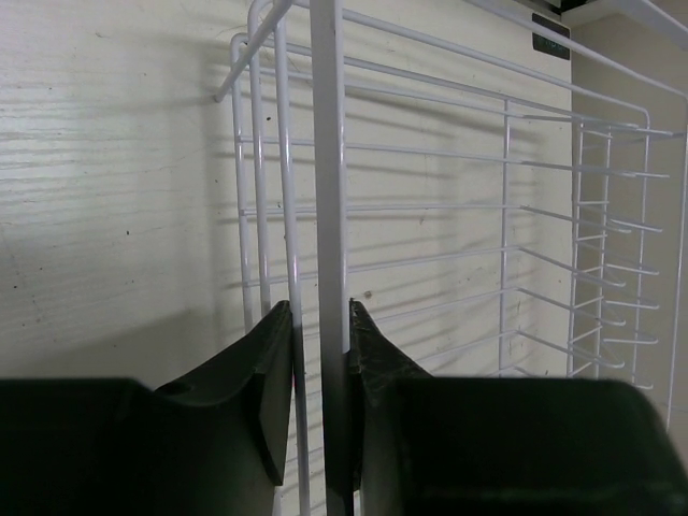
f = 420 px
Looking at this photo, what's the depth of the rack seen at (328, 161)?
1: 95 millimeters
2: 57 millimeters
1: 95 millimeters
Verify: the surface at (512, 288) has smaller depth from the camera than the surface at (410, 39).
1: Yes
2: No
2: No
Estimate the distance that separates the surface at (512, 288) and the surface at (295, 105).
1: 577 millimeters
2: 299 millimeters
2: 299 millimeters
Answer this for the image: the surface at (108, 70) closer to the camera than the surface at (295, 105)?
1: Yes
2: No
1: Yes
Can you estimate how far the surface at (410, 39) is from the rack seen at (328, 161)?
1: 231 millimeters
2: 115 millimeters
1: 231 millimeters
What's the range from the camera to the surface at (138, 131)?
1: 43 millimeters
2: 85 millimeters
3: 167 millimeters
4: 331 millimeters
3: 167 millimeters
